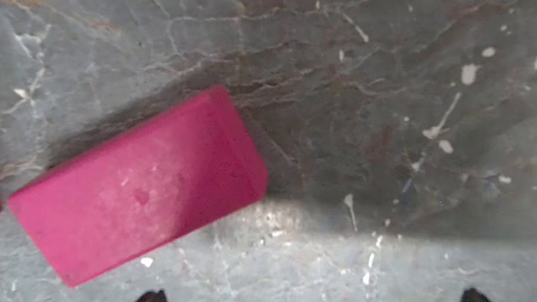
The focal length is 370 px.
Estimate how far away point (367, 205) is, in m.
0.111
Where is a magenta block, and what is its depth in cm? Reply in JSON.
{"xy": [174, 174], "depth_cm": 9.1}
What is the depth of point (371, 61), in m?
0.100
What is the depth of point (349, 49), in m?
0.100
